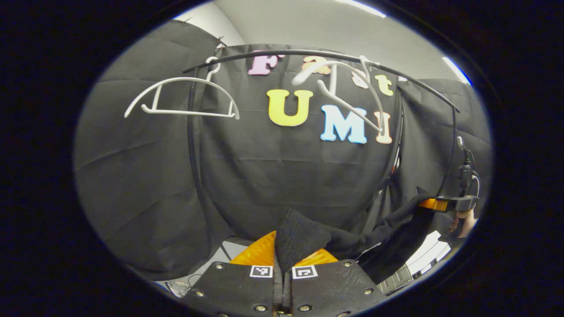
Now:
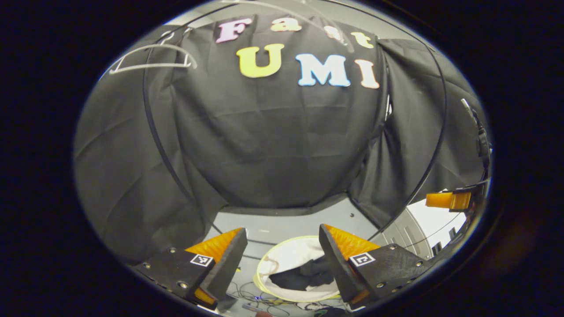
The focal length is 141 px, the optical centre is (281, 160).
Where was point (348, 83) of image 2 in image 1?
[364, 141]
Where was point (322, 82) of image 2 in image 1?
[342, 138]
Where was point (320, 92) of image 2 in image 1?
[339, 148]
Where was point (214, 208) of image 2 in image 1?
[221, 237]
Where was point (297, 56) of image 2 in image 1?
[323, 107]
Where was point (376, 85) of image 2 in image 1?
[389, 140]
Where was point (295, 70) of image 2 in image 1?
[320, 123]
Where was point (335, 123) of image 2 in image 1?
[347, 177]
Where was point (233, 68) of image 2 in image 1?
[262, 110]
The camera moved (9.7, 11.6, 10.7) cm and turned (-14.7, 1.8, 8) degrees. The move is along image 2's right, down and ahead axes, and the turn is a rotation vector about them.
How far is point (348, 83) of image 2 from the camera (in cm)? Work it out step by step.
Same point in image 1: (364, 141)
Lens distortion: too large to triangulate
Depth by eye: about 78.0 cm
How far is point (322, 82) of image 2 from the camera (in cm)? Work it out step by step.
Same point in image 1: (342, 138)
Lens distortion: too large to triangulate
Depth by eye: about 77.9 cm
